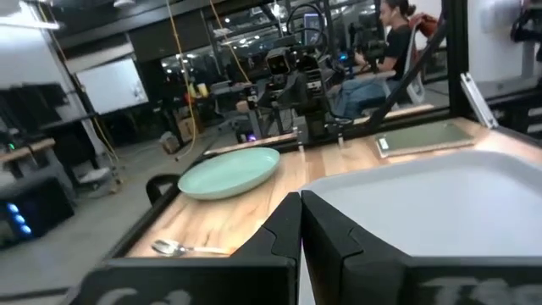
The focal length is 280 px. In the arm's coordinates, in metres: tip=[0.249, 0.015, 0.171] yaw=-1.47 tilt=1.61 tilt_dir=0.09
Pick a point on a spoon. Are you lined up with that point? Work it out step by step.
Spoon: at (166, 246)
Where the gripper would land if it went straight down: below the picture
Gap right in the picture ≈ -0.231 m
Gap up in the picture ≈ 0.278 m
Picture right, in the arm's axes = (cos(yaw), sin(yaw)) = (cos(-1.47), sin(-1.47)) = (0.101, -0.995)
Picture up, in the arm's axes = (-sin(yaw), cos(yaw)) = (0.995, 0.101)
Move = gap right × picture right + gap up × picture up = -0.231 × (0.101, -0.995) + 0.278 × (0.995, 0.101) = (0.253, 0.258) m
Target = tip + move = (0.249, 0.015) + (0.253, 0.258) = (0.502, 0.273) m
Distance to move = √(0.253² + 0.258²) = 0.361 m
Lined up (within 0.02 m)? 0.361 ≥ 0.02, so no
